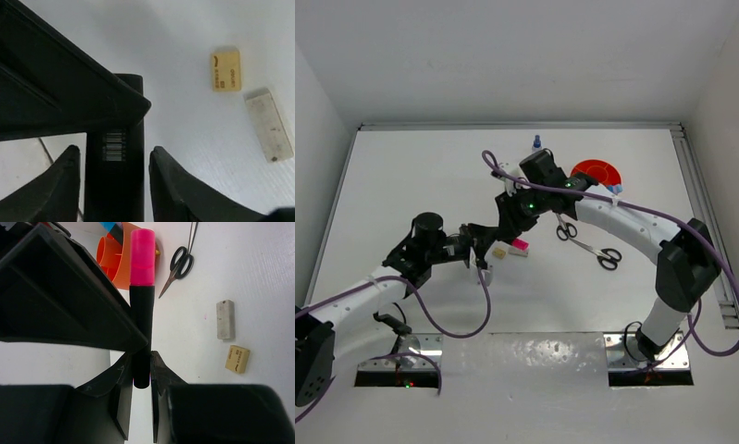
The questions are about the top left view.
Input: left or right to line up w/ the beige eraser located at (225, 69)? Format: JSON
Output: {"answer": "right"}
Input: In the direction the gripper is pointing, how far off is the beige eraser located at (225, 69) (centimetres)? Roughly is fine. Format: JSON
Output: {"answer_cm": 12}
